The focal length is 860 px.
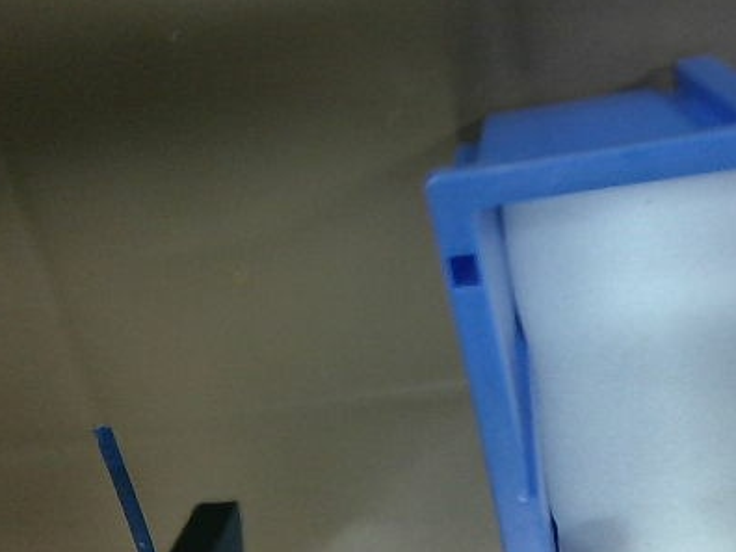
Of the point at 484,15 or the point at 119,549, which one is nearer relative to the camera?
the point at 484,15

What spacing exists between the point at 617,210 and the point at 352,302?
128 mm

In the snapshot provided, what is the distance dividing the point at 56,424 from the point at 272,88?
0.683 ft

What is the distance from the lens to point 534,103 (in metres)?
0.36

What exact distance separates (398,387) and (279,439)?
0.221 ft

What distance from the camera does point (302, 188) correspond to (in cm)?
38.6

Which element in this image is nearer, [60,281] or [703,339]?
[703,339]

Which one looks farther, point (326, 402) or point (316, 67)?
point (326, 402)

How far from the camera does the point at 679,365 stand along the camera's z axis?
1.210 feet

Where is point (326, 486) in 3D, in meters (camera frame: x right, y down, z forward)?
(-0.021, 0.106, 0.440)

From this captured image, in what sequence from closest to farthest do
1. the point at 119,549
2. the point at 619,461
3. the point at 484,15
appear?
the point at 484,15 → the point at 619,461 → the point at 119,549

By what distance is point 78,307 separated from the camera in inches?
16.58

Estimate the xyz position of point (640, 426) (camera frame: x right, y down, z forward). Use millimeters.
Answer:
(122, 67, 381)

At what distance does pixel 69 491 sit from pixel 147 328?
108mm

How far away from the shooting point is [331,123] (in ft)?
1.23

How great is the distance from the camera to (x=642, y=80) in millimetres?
349

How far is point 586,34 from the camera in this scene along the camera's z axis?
34.7cm

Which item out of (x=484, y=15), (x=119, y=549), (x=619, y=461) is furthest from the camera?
(x=119, y=549)

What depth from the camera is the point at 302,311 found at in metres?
0.41

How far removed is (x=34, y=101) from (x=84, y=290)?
9.1cm

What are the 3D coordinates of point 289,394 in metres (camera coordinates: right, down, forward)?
(-0.038, 0.058, 0.424)

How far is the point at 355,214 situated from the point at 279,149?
0.145ft

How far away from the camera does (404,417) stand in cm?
42.0
